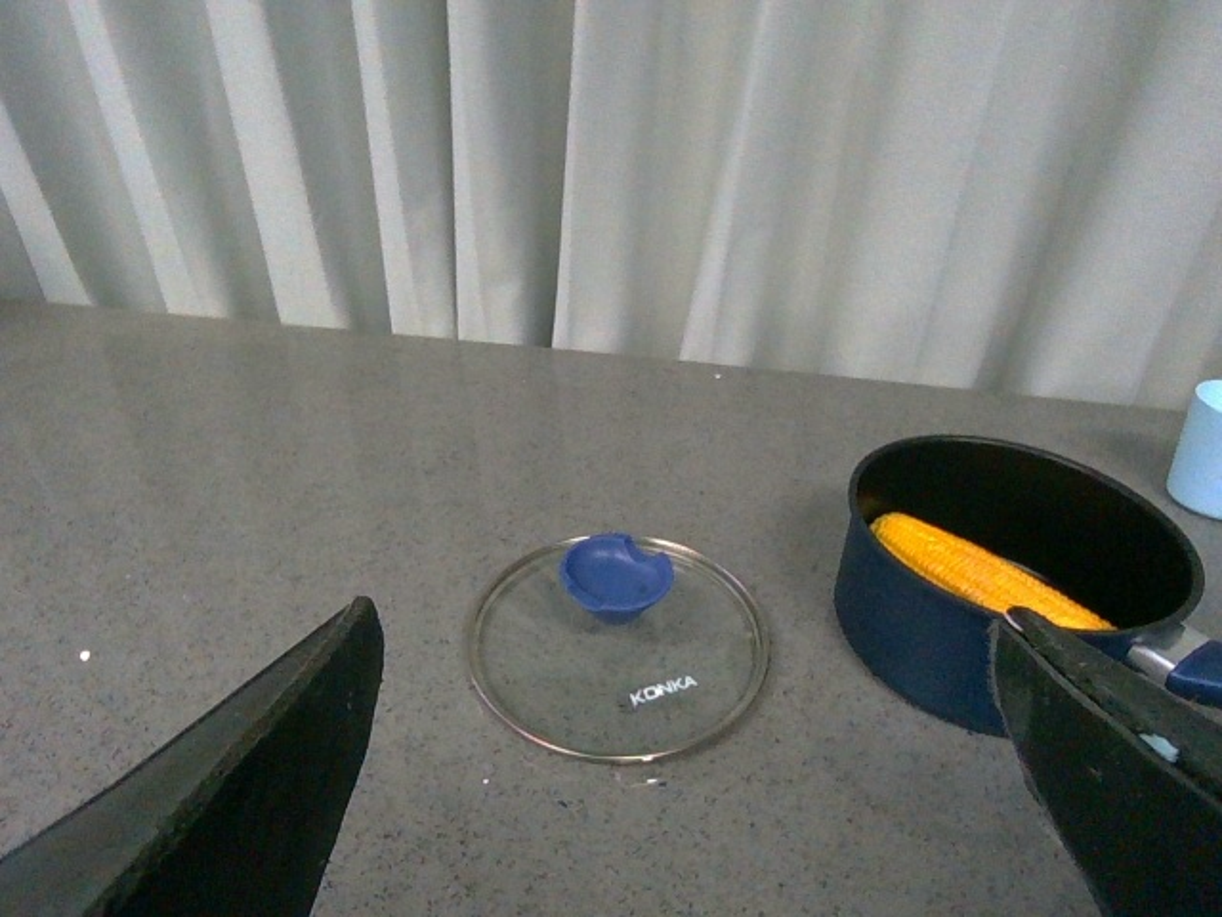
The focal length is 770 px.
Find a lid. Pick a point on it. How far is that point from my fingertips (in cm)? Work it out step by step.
Where the fingertips would meet: pixel (676, 629), depth ≈ 10.2 cm
Lid: pixel (621, 648), depth ≈ 42.4 cm
Forward = object depth - fingertip depth = 42.4 - 10.2 = 32.2 cm
Right of the fingertips ≈ -0.2 cm
Down from the fingertips ≈ 7.8 cm
Straight-line distance = √(forward² + right² + down²) = √(32.2² + (-0.2)² + 7.8²) = 33.1 cm
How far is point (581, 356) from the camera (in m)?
0.776
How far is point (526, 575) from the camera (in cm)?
47.4
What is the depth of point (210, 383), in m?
0.710
